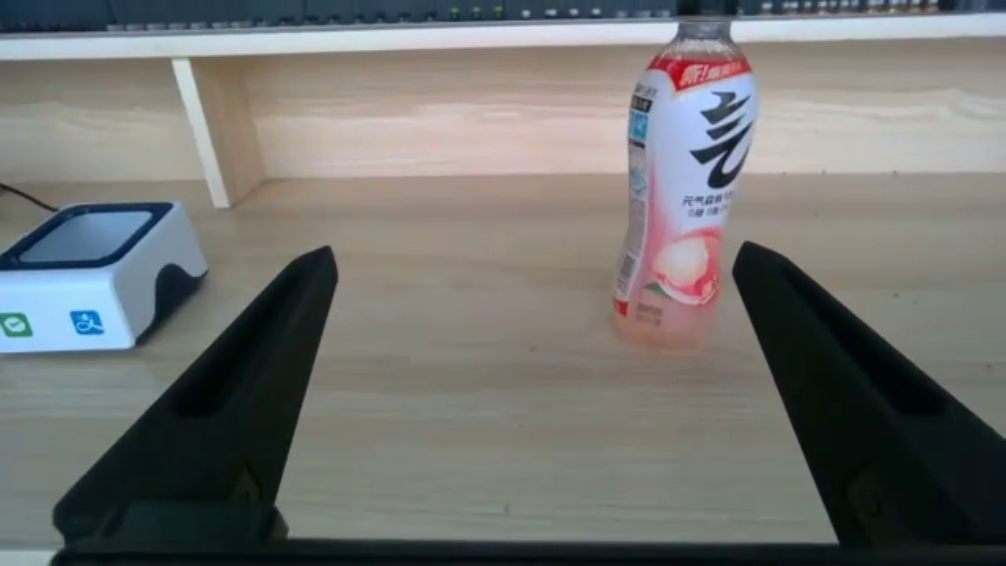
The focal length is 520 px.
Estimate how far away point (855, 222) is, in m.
0.516
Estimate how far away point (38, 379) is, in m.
0.332
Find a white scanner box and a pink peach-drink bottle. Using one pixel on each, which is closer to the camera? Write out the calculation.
White scanner box: at (91, 275), depth ~ 32.0 cm
Pink peach-drink bottle: at (681, 180), depth ~ 27.6 cm
Compare the depths: 27.6 < 32.0
Closer to the camera: pink peach-drink bottle
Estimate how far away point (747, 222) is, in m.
0.520
